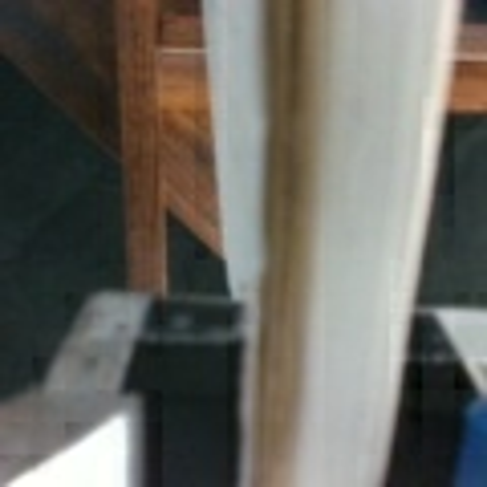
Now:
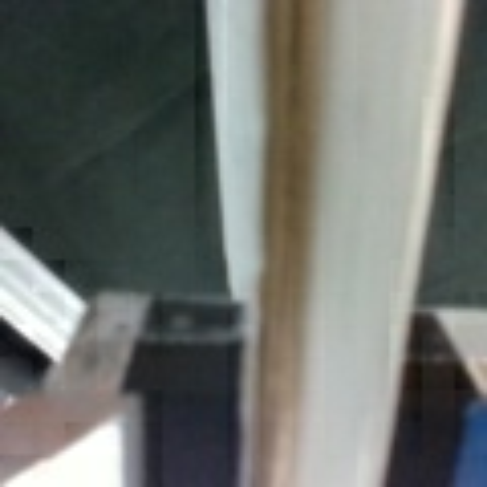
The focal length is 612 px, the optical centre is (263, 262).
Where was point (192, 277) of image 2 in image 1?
out of view
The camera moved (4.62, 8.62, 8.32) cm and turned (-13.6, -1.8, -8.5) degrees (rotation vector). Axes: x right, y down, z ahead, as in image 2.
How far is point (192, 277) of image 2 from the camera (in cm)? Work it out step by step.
Same point in image 1: out of view, so can't triangulate
Estimated depth ~ 76.3 cm
